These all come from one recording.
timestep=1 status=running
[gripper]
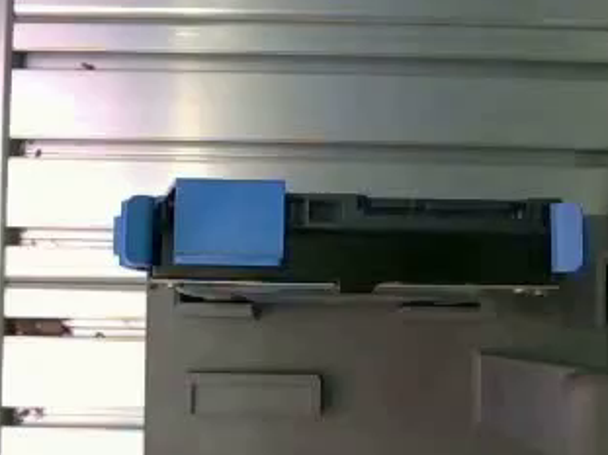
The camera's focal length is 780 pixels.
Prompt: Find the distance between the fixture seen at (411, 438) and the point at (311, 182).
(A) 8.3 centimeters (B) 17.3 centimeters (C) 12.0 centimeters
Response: (C)

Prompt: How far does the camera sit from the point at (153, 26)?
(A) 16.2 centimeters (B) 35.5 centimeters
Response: (B)

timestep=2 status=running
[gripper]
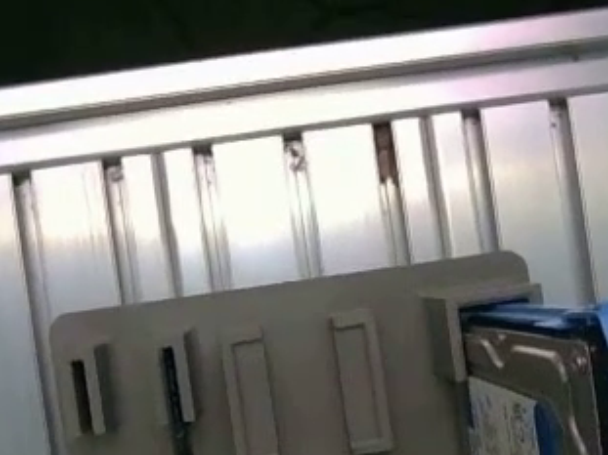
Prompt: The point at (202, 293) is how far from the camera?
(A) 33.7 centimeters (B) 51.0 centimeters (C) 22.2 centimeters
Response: (A)

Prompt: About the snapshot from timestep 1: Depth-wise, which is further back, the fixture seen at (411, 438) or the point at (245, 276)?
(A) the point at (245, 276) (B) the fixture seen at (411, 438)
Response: (B)

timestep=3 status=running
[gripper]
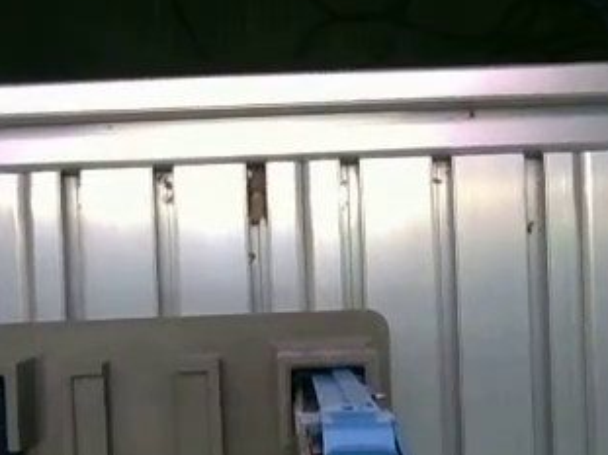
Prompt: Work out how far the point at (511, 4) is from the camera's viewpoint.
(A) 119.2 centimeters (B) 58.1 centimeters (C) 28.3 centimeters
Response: (A)

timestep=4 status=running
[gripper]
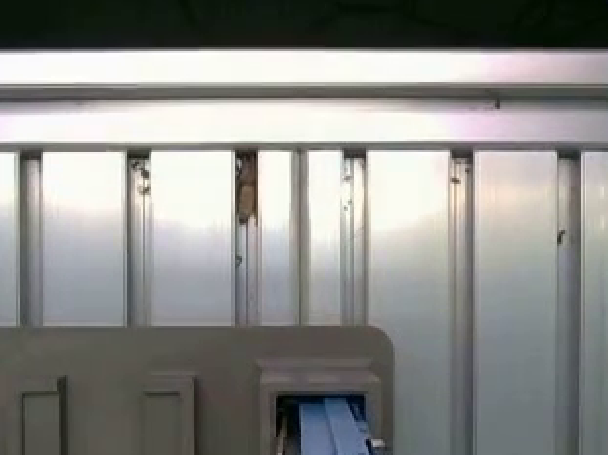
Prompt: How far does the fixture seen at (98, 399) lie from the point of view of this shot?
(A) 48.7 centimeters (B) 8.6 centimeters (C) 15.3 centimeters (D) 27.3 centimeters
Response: (D)

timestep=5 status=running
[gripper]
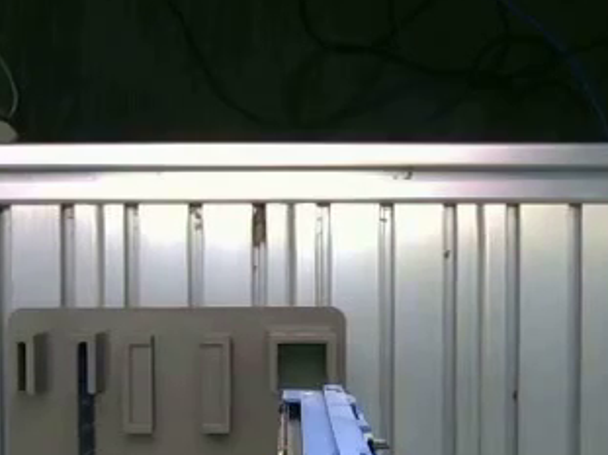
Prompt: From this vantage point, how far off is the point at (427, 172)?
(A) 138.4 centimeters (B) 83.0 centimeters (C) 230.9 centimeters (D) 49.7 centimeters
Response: (D)

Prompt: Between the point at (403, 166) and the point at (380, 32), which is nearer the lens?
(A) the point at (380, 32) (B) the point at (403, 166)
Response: (B)

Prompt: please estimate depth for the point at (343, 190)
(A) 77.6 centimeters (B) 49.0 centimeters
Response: (B)

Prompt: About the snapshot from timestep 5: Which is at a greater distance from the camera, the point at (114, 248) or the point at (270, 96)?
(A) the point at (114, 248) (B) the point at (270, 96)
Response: (B)

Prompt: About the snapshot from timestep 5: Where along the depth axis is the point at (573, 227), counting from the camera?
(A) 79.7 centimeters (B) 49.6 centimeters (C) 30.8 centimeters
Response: (B)

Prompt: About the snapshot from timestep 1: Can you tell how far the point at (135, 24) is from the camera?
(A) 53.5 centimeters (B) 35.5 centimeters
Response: (B)

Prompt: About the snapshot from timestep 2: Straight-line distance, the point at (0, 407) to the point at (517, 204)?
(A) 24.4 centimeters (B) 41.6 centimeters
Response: (A)

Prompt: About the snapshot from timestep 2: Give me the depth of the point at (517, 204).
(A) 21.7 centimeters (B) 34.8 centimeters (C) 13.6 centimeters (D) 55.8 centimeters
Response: (B)

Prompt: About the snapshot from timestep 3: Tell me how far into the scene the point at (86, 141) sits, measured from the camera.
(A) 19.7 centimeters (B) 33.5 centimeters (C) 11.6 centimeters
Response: (B)

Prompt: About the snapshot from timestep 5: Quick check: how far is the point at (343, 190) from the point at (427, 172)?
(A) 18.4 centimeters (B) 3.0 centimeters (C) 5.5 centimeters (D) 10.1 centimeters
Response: (C)

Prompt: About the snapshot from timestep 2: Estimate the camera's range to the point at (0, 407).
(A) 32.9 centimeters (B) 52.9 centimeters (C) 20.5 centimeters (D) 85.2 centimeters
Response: (A)

